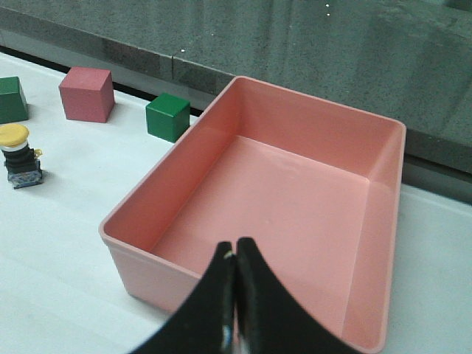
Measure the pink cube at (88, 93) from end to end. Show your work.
True size ≈ 8.0 cm
Edges: (60, 91), (113, 96)
Size in the image = √((113 - 60)² + (96 - 91)²) = 53 px
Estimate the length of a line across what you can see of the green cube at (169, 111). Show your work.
True size ≈ 6.5 cm
Edges: (160, 137), (174, 97)
Size in the image = √((174 - 160)² + (137 - 97)²) = 42 px
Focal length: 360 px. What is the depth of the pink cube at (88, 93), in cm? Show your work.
Depth = focal length · true size / size in the image = 360 · 8.0 / 53 = 54.3 cm
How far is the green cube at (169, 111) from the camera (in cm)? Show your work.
Depth = focal length · true size / size in the image = 360 · 6.5 / 42 = 55.7 cm
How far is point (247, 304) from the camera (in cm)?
8.0
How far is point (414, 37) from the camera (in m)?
0.730
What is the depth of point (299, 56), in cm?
60.7
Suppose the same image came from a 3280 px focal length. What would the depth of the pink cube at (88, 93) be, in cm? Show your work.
Depth = focal length · true size / size in the image = 3280 · 8.0 / 53 = 495.1 cm
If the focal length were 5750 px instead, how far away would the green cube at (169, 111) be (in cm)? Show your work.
Depth = focal length · true size / size in the image = 5750 · 6.5 / 42 = 889.9 cm
